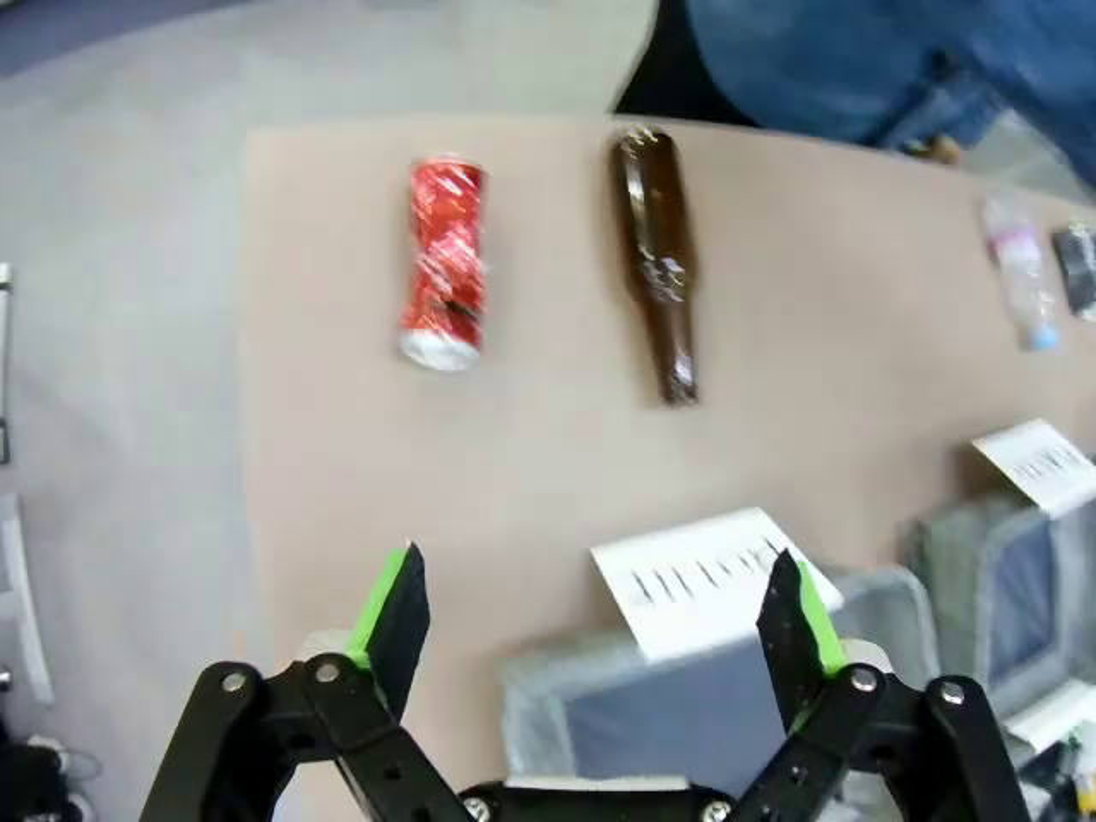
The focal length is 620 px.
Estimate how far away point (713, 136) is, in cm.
46.7
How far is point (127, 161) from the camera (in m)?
1.17
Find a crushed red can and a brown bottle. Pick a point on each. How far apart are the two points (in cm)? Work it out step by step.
Crushed red can: pixel (442, 312), depth ≈ 36.0 cm
Brown bottle: pixel (653, 214), depth ≈ 39.6 cm
Difference across the image ≈ 15.1 cm
Depth difference = 39.6 − 36.0 = 3.6 cm
Straight-line distance = √(difference across the image² + depth difference²) = √(15.1² + 3.6²) = 15.5 cm
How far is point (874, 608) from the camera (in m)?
0.39
